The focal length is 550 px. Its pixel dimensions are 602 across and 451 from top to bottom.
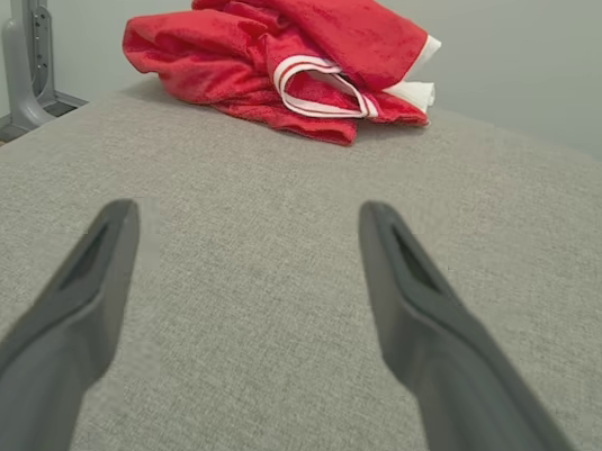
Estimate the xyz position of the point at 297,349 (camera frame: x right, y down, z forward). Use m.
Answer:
(-0.002, 0.056, 0.255)

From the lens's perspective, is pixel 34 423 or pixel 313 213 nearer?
pixel 34 423

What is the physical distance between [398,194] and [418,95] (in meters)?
0.18

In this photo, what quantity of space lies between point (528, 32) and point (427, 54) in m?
0.36

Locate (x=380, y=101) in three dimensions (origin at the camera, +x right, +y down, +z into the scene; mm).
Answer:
(64, -100, 446)

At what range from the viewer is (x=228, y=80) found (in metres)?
0.41

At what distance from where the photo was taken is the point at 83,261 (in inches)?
3.36

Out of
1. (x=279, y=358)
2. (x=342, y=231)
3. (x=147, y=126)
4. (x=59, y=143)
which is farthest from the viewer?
(x=147, y=126)

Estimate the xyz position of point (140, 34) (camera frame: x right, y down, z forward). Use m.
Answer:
(-0.129, -0.155, 0.422)

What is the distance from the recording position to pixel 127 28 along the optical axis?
430mm

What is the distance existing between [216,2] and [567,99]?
53.0 centimetres

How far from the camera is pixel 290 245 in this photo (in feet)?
1.01

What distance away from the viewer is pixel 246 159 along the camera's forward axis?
0.37m

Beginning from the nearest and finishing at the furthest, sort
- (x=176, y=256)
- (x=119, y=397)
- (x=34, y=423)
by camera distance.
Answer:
(x=34, y=423) → (x=119, y=397) → (x=176, y=256)

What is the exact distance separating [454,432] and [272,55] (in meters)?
0.36

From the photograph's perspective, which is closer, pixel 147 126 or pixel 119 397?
pixel 119 397

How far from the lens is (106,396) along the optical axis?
0.22m

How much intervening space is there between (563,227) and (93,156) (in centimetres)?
30.7

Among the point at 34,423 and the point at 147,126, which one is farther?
the point at 147,126

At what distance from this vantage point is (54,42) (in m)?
0.96

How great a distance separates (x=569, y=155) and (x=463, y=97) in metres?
0.34

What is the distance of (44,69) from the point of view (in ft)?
3.04

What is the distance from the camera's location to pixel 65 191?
31.1 cm
